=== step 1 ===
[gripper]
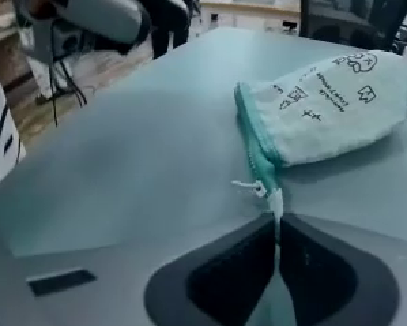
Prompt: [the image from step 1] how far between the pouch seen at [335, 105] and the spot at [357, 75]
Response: Around 4 cm.

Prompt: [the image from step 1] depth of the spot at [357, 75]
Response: Around 15 cm.

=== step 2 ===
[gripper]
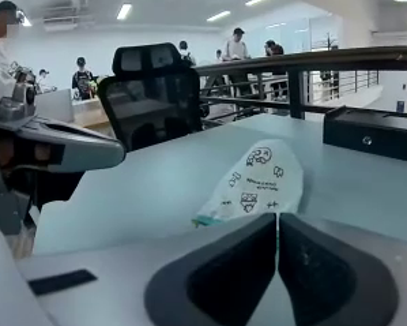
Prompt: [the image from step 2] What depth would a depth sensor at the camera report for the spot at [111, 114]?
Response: Around 105 cm.

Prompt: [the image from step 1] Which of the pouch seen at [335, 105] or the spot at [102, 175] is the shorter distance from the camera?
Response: The pouch seen at [335, 105].

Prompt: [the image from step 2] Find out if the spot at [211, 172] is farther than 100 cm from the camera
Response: No.

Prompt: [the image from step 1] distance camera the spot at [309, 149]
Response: Around 15 cm.

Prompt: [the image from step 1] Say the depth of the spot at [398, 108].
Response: Around 13 cm.

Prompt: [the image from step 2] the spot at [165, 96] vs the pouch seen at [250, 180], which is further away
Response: The spot at [165, 96].

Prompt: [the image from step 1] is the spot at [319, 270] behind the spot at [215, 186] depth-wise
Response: No.

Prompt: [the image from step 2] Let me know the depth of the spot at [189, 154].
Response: Around 59 cm.

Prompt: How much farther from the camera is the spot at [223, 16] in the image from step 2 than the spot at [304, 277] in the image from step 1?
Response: 470 cm.

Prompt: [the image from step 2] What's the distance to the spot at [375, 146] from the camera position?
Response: Around 35 cm.

